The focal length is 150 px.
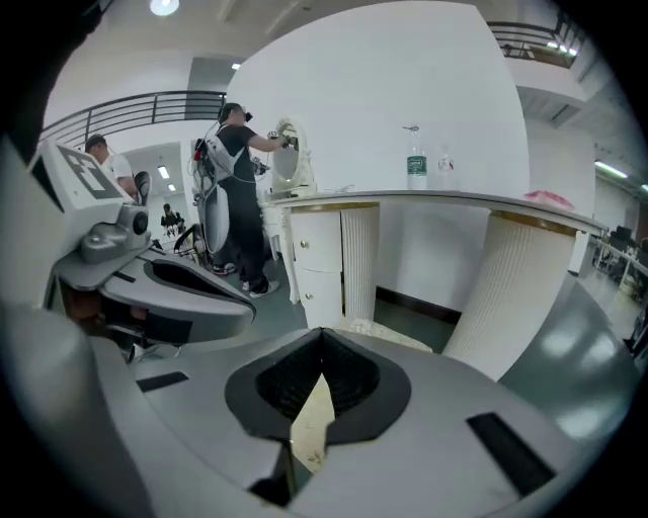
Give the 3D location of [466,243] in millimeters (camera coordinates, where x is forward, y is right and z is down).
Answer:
(601, 706, -68)

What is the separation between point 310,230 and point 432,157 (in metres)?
0.62

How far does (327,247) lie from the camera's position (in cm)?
52.9

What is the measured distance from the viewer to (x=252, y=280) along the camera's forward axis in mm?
1210

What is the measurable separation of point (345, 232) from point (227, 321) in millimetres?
460

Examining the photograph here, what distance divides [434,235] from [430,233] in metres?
0.02

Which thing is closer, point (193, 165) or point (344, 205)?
point (344, 205)

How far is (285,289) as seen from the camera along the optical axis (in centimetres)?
130.3

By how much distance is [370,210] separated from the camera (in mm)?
521

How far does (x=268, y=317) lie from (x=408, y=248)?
102.5 cm

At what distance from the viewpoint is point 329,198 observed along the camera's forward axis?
405 mm

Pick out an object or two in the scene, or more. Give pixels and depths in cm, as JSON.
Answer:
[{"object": "stool", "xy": [381, 333], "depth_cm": 35.5}]

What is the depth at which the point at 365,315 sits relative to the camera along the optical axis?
678 millimetres

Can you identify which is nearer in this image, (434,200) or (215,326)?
(215,326)

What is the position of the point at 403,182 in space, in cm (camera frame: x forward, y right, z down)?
(65.1, 38.1, -36.0)

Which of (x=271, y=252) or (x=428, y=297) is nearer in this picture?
(x=428, y=297)

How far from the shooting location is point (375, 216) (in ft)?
1.80

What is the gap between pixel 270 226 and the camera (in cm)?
103.8
